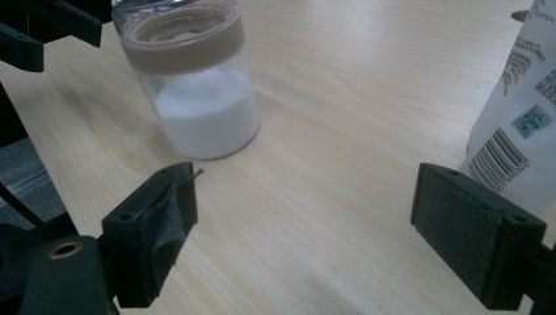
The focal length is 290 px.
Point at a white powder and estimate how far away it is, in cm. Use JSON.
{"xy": [209, 112], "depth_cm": 19.6}
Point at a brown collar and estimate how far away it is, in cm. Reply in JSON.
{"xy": [182, 40], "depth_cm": 16.1}
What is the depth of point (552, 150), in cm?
12.6
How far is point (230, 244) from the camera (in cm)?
17.1
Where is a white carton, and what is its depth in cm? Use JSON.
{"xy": [523, 118], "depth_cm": 13.9}
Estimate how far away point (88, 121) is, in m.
0.287
